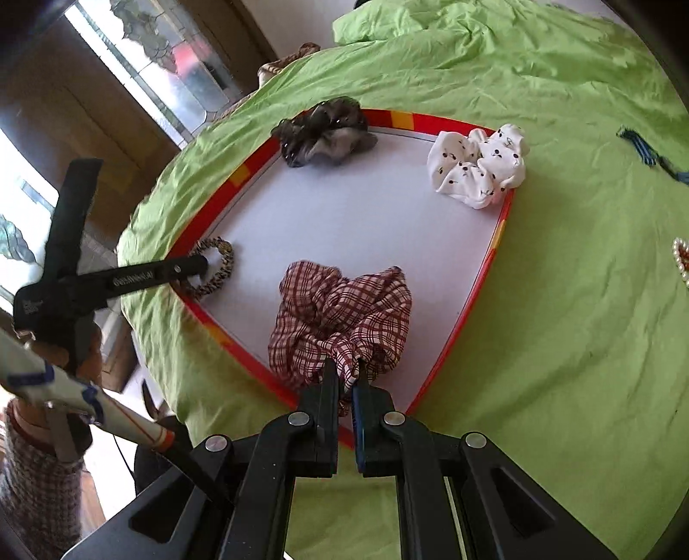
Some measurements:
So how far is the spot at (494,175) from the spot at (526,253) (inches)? About 2.3 in apart.
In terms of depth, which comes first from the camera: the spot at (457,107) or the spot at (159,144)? The spot at (457,107) is nearer the lens.
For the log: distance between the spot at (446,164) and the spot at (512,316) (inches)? It's about 4.6 in.
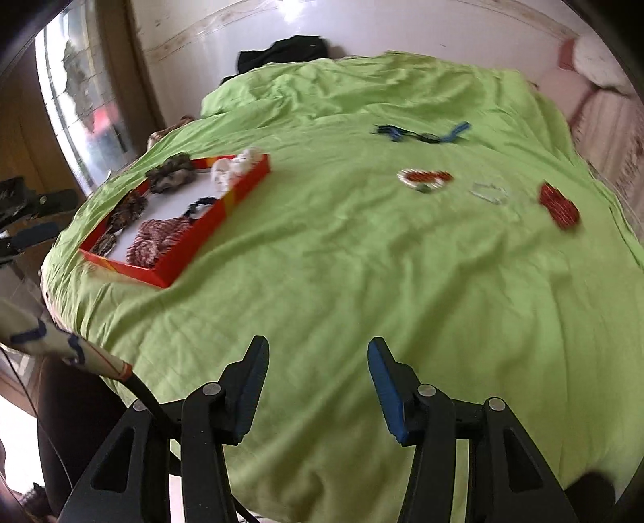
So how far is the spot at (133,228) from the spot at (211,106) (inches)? About 24.8 in apart.
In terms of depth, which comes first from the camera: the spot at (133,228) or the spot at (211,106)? The spot at (133,228) is nearer the lens.
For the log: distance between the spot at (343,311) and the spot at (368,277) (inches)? It's about 1.5 in.
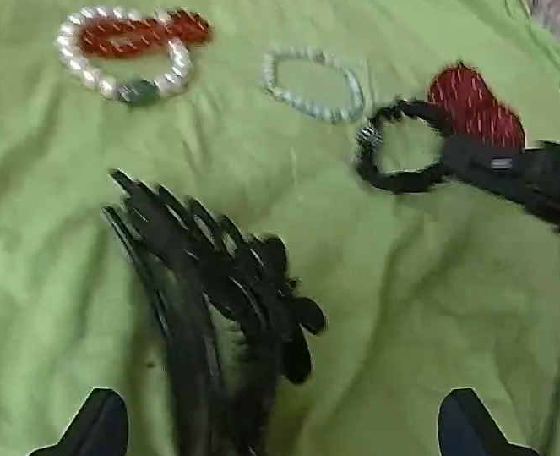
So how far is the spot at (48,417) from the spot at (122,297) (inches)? About 1.9 in apart.
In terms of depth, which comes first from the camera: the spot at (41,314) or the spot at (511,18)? The spot at (41,314) is nearer the lens.
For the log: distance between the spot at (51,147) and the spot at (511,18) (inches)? It's about 19.6 in.
